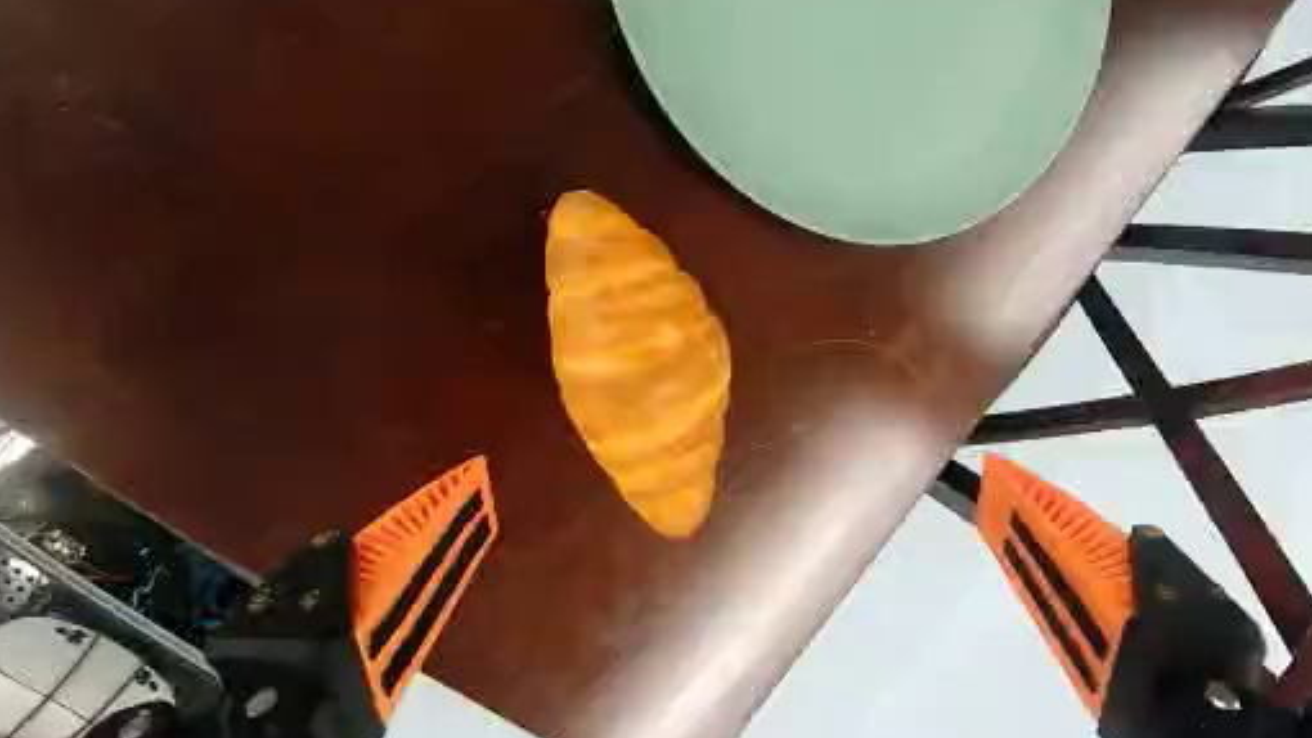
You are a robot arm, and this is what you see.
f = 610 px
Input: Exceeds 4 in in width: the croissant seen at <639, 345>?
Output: no
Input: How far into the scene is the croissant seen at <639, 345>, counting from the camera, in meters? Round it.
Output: 0.22 m
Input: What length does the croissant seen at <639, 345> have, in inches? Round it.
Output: 5 in
